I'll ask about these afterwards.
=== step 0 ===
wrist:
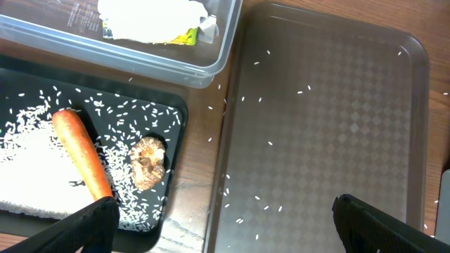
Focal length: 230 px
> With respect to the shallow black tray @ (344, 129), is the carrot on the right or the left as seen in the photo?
Left.
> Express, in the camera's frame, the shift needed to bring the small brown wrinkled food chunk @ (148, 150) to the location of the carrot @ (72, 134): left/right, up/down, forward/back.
Left by 0.083 metres, up by 0.020 metres and back by 0.017 metres.
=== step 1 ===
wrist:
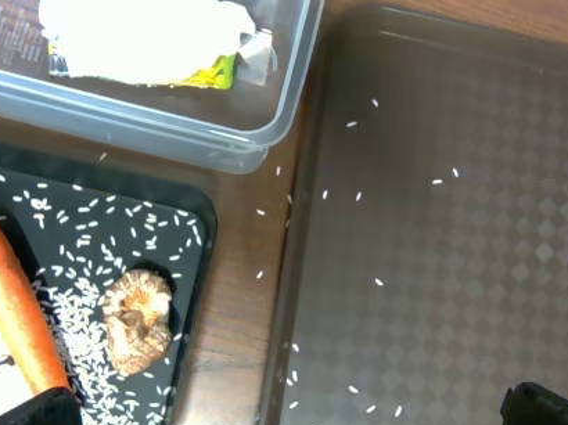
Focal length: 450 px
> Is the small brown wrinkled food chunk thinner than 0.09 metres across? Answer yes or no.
Yes.
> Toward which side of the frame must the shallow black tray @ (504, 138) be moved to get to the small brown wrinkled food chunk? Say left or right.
Left.
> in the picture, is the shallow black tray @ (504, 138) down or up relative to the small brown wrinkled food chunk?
Up.
